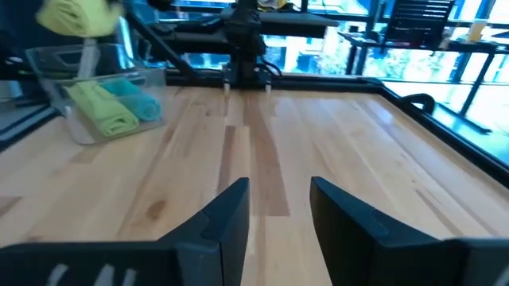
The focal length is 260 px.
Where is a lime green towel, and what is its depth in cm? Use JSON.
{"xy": [112, 117], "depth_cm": 41.4}
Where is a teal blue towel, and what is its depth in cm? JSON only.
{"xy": [140, 102], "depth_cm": 45.3}
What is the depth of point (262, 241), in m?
0.261
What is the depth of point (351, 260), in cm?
7.1
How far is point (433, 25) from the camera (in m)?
2.055
